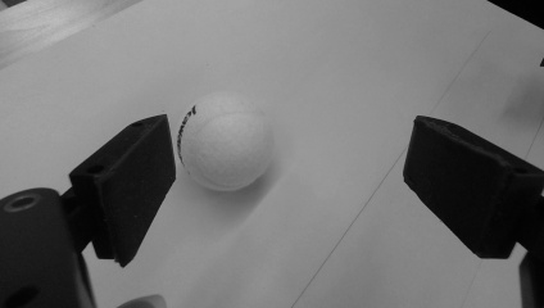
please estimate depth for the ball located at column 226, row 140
around 16.3 cm
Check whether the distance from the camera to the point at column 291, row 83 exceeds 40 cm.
no
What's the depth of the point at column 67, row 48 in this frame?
around 25.4 cm
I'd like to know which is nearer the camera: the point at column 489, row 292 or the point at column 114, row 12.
the point at column 489, row 292
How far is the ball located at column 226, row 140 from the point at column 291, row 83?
around 12.9 cm
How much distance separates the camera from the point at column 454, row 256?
around 21.2 cm
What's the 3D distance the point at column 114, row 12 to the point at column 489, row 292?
around 44.2 cm
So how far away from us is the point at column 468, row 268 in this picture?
around 20.9 cm
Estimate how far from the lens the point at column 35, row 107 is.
around 22.3 cm
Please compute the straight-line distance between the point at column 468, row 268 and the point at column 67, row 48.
around 38.7 cm
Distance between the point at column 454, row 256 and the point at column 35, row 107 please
around 35.1 cm
